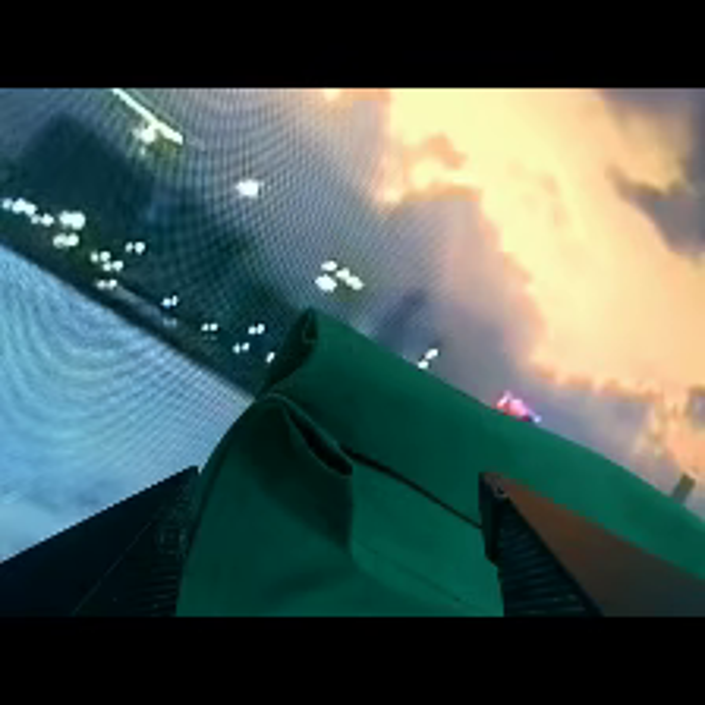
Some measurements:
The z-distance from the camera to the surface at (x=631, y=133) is 316 millimetres.
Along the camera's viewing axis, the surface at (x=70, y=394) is 246 millimetres out.
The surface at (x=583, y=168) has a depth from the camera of 310 millimetres.
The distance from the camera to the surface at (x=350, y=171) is 267 millimetres.
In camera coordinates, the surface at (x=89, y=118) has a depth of 227 millimetres.
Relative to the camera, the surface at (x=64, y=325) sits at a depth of 239 millimetres.
